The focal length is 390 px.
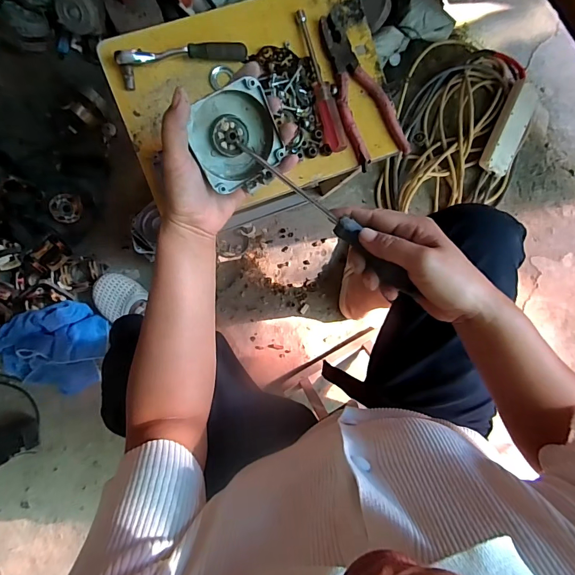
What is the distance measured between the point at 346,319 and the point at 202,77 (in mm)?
632

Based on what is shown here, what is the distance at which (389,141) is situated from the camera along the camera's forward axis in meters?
0.508

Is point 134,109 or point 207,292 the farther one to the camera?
point 134,109

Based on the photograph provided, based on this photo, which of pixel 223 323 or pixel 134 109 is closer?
pixel 134 109

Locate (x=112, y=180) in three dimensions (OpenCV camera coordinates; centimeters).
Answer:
(-40.4, -24.6, 88.8)

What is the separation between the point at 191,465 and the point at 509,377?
0.940 ft

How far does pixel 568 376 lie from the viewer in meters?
0.335

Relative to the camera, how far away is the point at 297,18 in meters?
0.480

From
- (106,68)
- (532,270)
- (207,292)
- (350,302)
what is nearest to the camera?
(207,292)

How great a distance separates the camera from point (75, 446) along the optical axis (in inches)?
33.61

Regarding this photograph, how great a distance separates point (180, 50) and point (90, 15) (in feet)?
1.594

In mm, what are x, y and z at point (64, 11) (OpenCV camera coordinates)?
(-442, -548, 765)

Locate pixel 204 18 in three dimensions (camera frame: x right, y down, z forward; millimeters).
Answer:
(-100, -322, 462)

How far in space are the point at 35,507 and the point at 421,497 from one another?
37.18 inches

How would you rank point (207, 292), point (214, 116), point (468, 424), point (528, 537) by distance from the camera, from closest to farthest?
point (528, 537) → point (214, 116) → point (207, 292) → point (468, 424)

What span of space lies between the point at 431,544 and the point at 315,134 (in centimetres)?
43.9

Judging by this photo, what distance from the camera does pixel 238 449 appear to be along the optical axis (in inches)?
20.22

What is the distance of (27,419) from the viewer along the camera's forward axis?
0.840 m

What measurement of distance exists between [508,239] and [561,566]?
37.6cm

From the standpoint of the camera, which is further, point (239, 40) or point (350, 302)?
point (350, 302)

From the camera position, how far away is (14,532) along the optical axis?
2.783 ft

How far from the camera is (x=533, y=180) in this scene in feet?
3.324

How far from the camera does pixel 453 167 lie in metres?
0.956
